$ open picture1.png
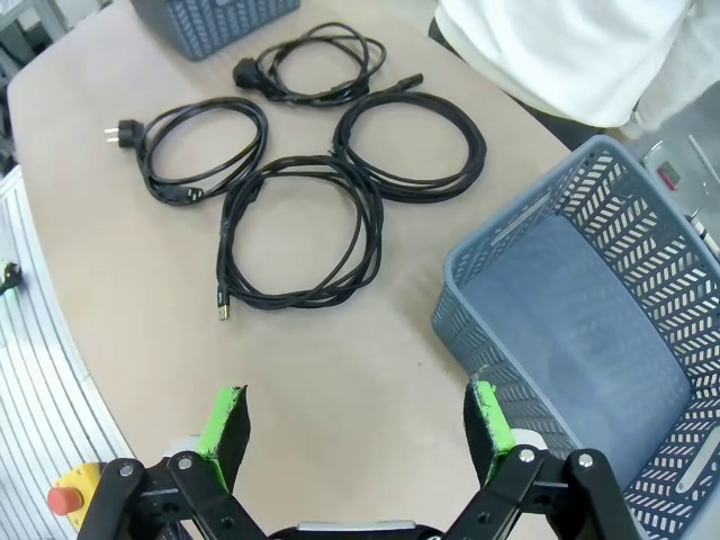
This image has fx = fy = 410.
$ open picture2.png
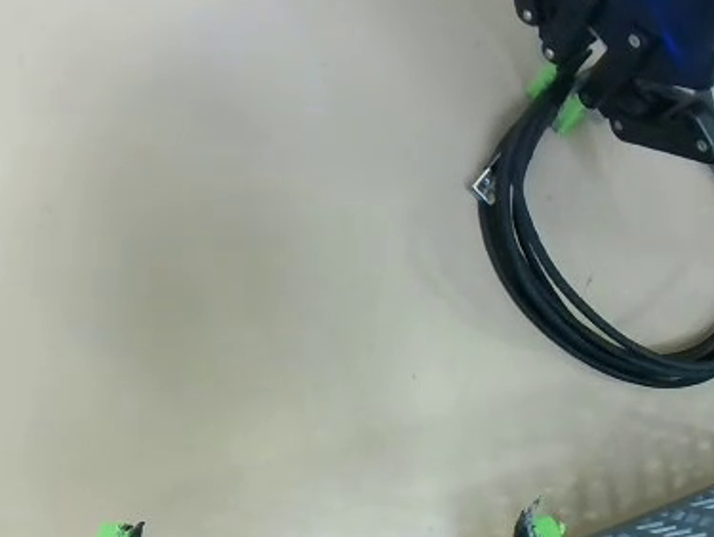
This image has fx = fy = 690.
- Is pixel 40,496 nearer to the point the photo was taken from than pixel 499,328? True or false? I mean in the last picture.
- True.
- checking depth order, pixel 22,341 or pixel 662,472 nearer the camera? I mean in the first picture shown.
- Pixel 662,472.
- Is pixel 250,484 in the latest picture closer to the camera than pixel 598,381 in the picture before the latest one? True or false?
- True.
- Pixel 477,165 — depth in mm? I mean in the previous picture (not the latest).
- ~425 mm.
